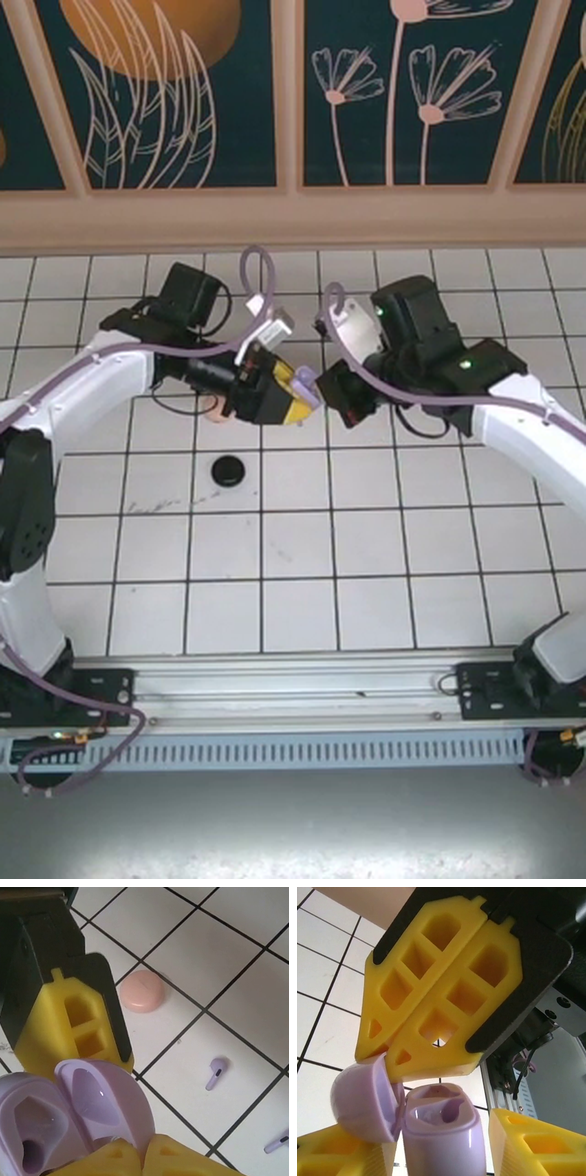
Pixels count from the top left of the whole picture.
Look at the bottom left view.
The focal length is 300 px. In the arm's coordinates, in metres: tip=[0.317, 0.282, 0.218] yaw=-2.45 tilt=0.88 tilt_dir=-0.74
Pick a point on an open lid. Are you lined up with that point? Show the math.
Open lid: pixel (101, 1101)
Going straight down, the gripper lands at: (179, 1165)
Error right in the image: about -0.010 m
Error up in the image: about 0.015 m
Image right, in the arm's axes = (cos(yaw), sin(yaw)) = (cos(-2.45), sin(-2.45)) = (-0.770, -0.638)
Image up, in the arm's axes = (-sin(yaw), cos(yaw)) = (0.638, -0.770)
Move = error right * image right + error up * image up = -0.010 * (-0.770, -0.638) + 0.015 * (0.638, -0.770) = (0.017, -0.005) m
New position = tip + move = (0.317, 0.282) + (0.017, -0.005) = (0.334, 0.277) m
Distance to move = sqrt(0.017^2 + (-0.005)^2) = 0.018 m
Lined up (within 0.02 m)? 0.018 < 0.02, so yes
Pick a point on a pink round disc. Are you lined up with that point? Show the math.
Pink round disc: pixel (141, 992)
Going straight down, the gripper lands at: (179, 1165)
Error right in the image: about -0.027 m
Error up in the image: about 0.174 m
Image right, in the arm's axes = (cos(yaw), sin(yaw)) = (cos(-2.45), sin(-2.45)) = (-0.770, -0.638)
Image up, in the arm's axes = (-sin(yaw), cos(yaw)) = (0.638, -0.770)
Move = error right * image right + error up * image up = -0.027 * (-0.770, -0.638) + 0.174 * (0.638, -0.770) = (0.132, -0.117) m
New position = tip + move = (0.317, 0.282) + (0.132, -0.117) = (0.449, 0.165) m
Distance to move = sqrt(0.132^2 + (-0.117)^2) = 0.176 m
Lined up (within 0.02 m)? 0.176 >= 0.02, so no
